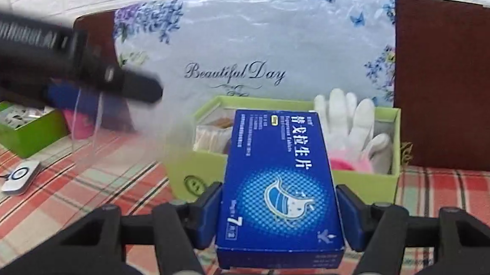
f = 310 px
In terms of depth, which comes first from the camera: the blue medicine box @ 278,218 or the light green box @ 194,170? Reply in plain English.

Between the blue medicine box @ 278,218 and the light green box @ 194,170, the one that comes first in depth is the blue medicine box.

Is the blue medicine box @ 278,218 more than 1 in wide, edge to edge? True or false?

true

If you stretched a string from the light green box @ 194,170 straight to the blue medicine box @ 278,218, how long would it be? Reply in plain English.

The vector from the light green box @ 194,170 to the blue medicine box @ 278,218 has a length of 10.3 in.

